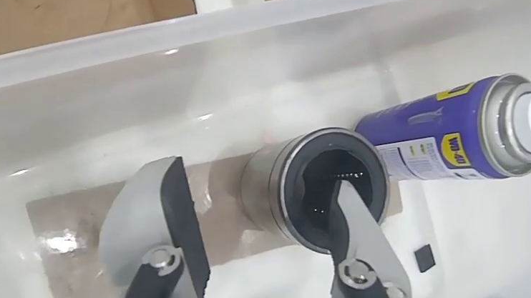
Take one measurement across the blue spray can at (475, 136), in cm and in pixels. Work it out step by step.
Real span ≈ 4.2 cm
Opposite edges: (460, 85), (488, 178)
Apparent span = √((488 - 460)² + (178 - 85)²) = 97 px
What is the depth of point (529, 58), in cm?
15.5
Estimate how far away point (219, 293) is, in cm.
19.8
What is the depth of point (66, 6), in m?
0.170
